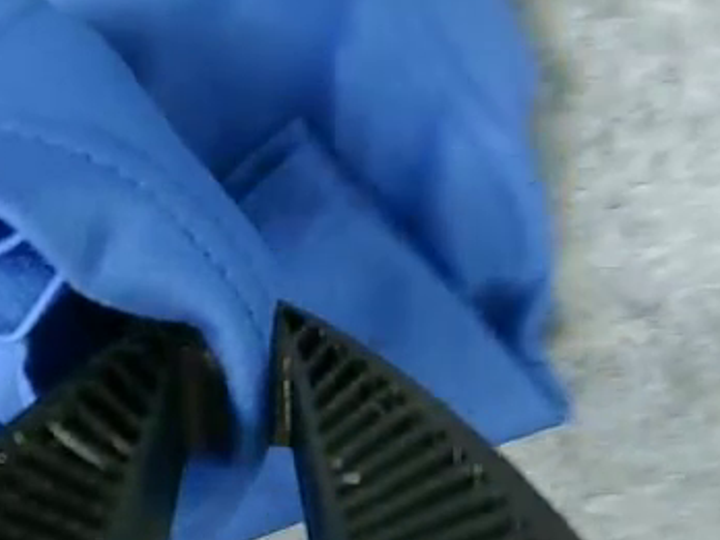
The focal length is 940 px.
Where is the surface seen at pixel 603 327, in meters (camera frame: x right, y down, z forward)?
(0.061, 0.014, 0.249)

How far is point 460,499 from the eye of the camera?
0.305ft

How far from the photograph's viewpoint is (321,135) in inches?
7.66

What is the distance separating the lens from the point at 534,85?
0.21 m

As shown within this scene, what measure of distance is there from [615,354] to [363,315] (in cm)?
8.6

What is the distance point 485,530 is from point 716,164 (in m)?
0.18

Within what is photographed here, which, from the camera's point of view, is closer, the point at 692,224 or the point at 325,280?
the point at 325,280

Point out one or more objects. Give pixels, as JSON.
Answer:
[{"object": "blue shirt", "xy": [118, 152]}]

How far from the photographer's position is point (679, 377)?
9.99 inches

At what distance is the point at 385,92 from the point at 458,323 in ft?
0.17

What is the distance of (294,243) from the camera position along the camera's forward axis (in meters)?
0.19

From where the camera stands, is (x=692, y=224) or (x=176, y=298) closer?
(x=176, y=298)

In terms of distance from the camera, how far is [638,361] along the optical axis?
9.90 inches

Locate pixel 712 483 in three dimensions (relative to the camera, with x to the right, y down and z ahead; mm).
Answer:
(90, 54, 259)

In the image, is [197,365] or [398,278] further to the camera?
[398,278]

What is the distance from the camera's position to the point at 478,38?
0.652 feet

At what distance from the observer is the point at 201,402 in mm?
125
